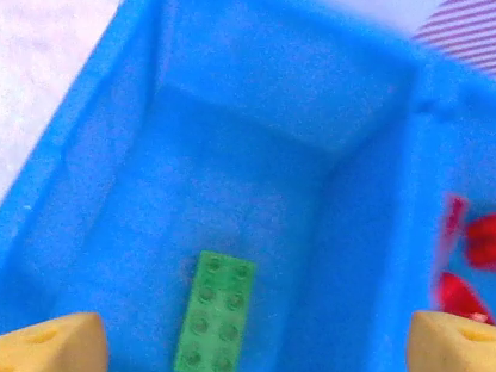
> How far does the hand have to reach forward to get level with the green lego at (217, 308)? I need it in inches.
4.8 in
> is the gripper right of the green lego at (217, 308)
yes
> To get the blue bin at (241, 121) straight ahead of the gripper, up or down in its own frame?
down
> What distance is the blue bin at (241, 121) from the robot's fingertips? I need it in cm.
23.1 cm
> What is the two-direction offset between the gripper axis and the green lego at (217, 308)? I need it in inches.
left 0.7 in / down 4.2 in
